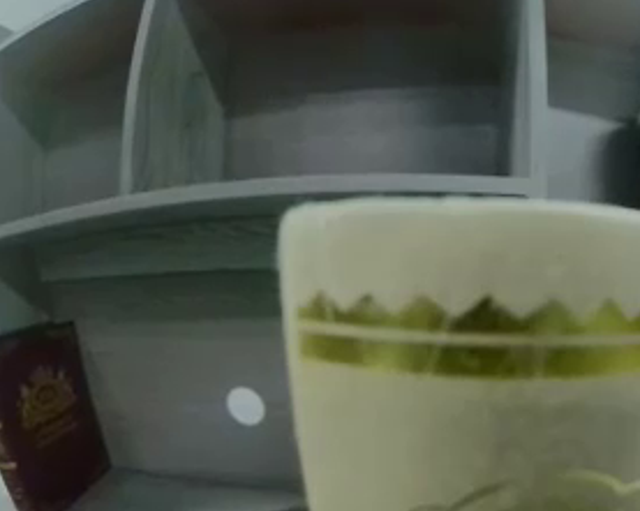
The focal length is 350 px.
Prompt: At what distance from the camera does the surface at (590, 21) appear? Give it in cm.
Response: about 25.7 cm

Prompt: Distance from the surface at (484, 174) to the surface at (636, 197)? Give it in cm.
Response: about 18.0 cm

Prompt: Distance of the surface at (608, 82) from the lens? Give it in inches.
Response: about 11.4 in

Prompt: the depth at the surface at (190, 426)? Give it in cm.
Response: about 44.3 cm

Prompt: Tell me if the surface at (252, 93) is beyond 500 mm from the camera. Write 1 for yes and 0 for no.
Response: 0

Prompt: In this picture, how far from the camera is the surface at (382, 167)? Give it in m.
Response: about 0.362 m

